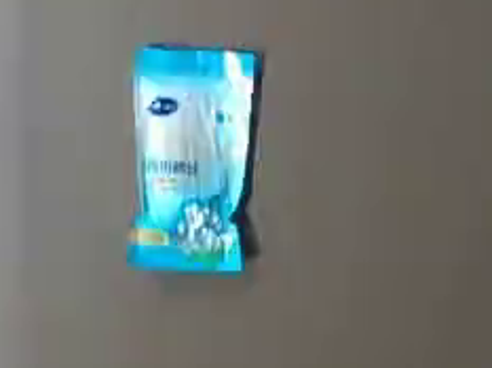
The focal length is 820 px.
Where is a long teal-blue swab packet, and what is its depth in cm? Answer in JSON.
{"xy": [193, 94], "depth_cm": 63.5}
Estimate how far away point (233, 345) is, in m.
0.667
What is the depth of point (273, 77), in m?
0.635
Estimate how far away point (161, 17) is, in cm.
63.4
